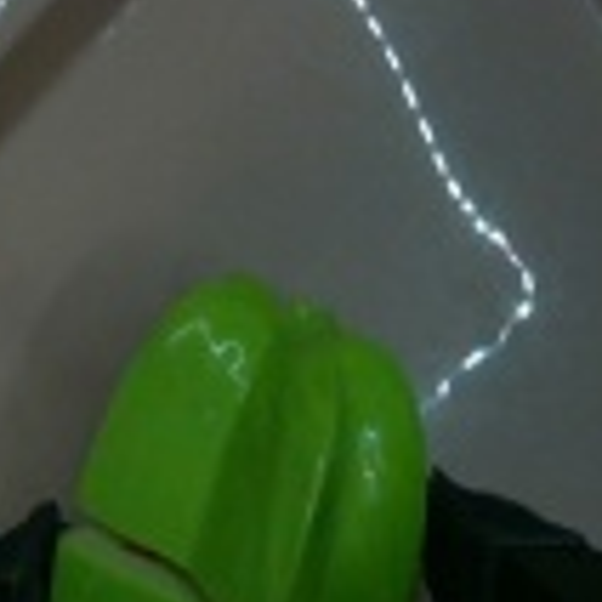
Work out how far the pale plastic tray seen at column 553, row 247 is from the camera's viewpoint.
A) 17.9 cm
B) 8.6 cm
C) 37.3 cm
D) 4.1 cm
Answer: A
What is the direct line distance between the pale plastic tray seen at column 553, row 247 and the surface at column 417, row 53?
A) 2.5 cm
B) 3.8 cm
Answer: B
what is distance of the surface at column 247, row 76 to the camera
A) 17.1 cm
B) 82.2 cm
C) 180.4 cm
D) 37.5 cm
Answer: A
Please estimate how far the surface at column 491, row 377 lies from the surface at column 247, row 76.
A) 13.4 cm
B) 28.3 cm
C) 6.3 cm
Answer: C
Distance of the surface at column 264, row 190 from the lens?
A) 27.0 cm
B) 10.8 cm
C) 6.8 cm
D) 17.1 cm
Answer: D
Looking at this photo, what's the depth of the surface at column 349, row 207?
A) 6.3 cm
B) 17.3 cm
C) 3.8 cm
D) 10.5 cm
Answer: B
